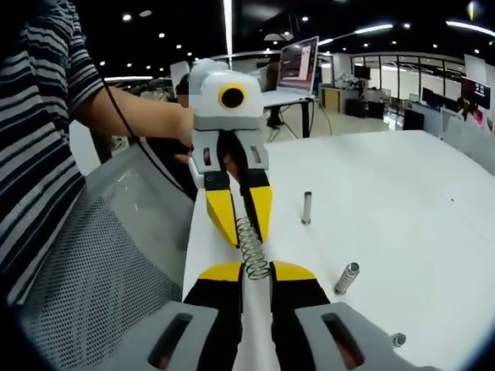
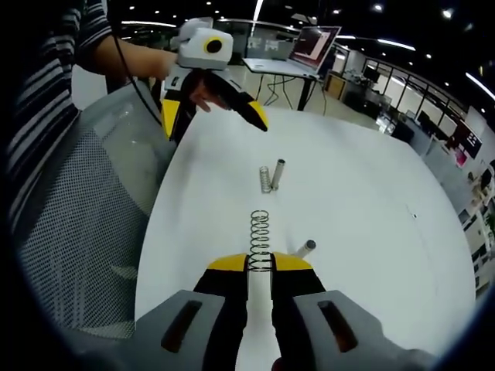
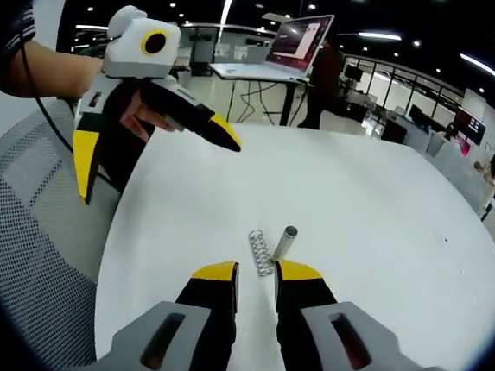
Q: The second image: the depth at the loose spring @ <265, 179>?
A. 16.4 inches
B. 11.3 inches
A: B
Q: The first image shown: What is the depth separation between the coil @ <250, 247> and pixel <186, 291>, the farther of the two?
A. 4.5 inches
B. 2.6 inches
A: B
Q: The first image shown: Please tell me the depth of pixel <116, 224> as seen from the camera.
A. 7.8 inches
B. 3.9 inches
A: A
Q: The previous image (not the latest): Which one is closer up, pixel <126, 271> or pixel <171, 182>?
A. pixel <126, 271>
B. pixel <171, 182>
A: A
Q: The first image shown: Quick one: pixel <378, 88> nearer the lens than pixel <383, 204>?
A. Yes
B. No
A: B
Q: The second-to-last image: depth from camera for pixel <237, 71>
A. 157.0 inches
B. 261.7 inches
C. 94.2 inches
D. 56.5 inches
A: A
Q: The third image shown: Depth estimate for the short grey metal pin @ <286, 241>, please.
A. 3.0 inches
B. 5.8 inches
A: B
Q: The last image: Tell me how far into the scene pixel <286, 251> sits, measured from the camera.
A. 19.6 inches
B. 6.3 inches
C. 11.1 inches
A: B
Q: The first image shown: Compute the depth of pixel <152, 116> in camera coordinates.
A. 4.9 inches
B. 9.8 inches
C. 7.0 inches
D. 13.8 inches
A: B
